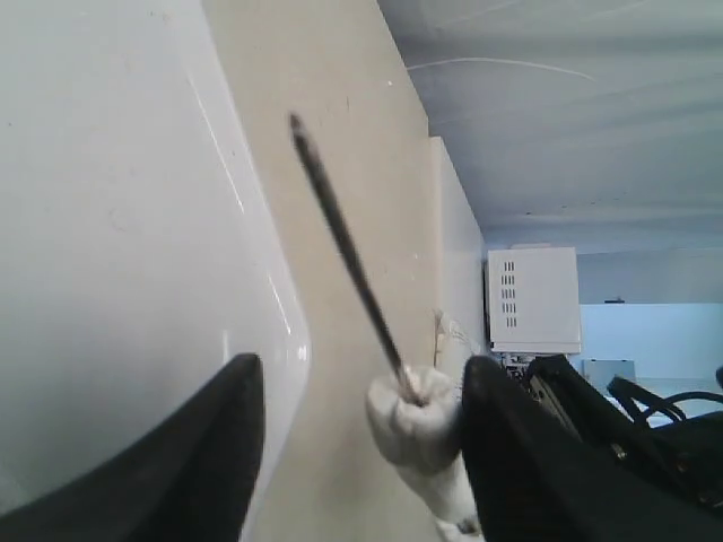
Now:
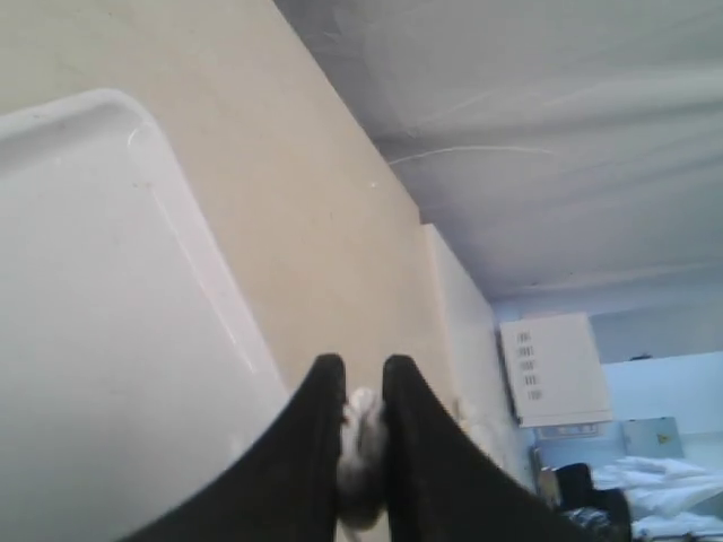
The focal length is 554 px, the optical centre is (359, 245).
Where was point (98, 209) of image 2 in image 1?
[112, 34]
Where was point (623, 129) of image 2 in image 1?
[653, 60]
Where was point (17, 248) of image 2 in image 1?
[24, 55]
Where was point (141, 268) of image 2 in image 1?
[153, 110]
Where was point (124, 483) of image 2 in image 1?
[126, 325]
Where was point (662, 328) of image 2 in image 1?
[642, 275]
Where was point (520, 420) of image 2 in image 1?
[492, 344]
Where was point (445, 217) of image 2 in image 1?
[453, 134]
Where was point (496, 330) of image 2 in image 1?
[483, 256]
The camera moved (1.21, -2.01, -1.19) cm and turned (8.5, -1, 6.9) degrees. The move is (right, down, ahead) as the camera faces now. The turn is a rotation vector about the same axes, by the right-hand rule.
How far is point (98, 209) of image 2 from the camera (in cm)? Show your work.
Same point in image 1: (112, 34)
Lens distortion: small
With the camera's turn undone = (112, 34) rotated by (-8.5, 1, -6.9) degrees = (115, 153)
Parallax in y = 153 - 209 = -56 px
Pixels from centre = 153 - 245 = -92 px
Depth = (focal length * move down - pixels from centre * move ahead) / parallax = (554 * (-2.01) - (-92) * (-1.19)) / (-56) = (-1113.54 - 109.48) / (-56) = -1223.02 / (-56) = 21.8 cm
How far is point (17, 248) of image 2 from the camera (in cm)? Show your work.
Same point in image 1: (24, 55)
Lens distortion: small
With the camera's turn undone = (24, 55) rotated by (-8.5, 1, -6.9) degrees = (33, 183)
Parallax in y = 183 - 248 = -65 px
Pixels from centre = 183 - 245 = -62 px
Depth = (focal length * move down - pixels from centre * move ahead) / parallax = (554 * (-2.01) - (-62) * (-1.19)) / (-65) = (-1113.54 - 73.78) / (-65) = -1187.32 / (-65) = 18.3 cm
